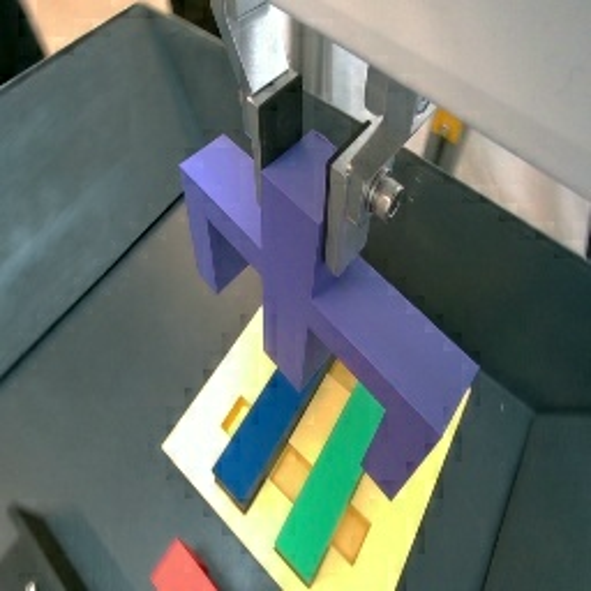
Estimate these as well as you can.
Input: What's the distance from my viewpoint to point [144, 257]?
(A) 81.3 centimetres
(B) 52.4 centimetres
Output: B
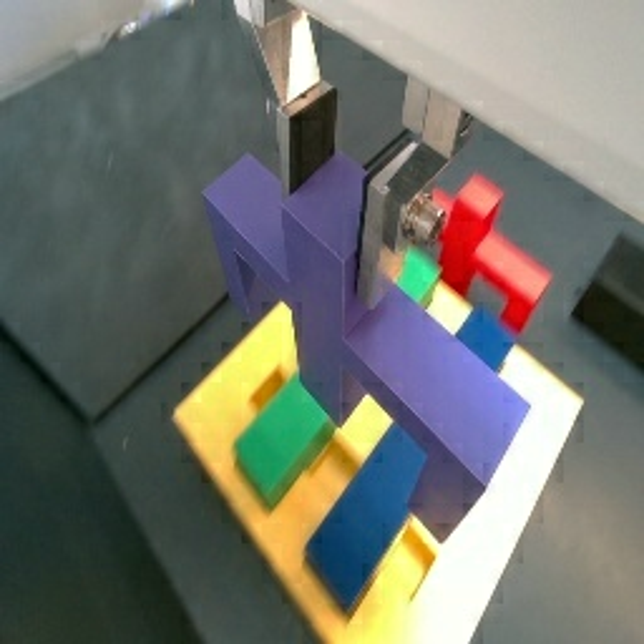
Input: What's the distance from my viewpoint to point [26, 451]?
(A) 48.8 centimetres
(B) 25.6 centimetres
Output: B
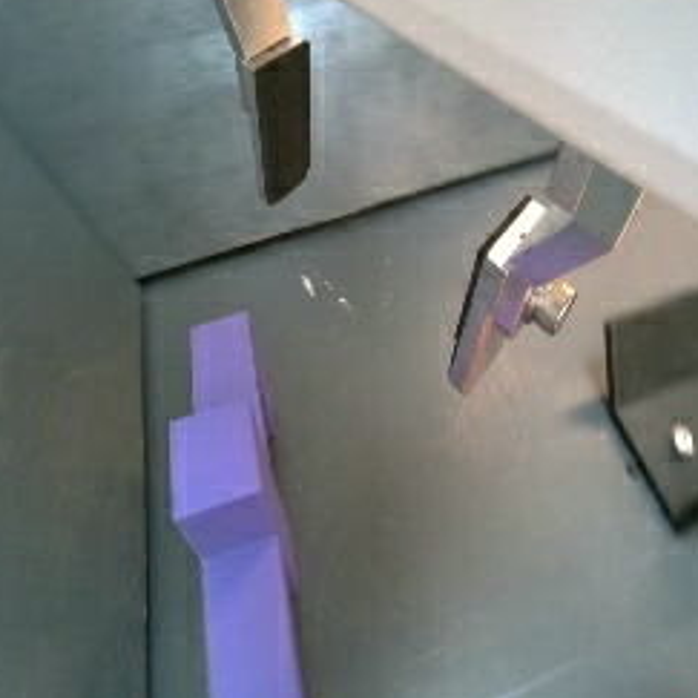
Input: What's the distance from my viewpoint to point [366, 297]?
(A) 32.3 centimetres
(B) 50.7 centimetres
(C) 79.6 centimetres
(D) 125.0 centimetres
Output: A
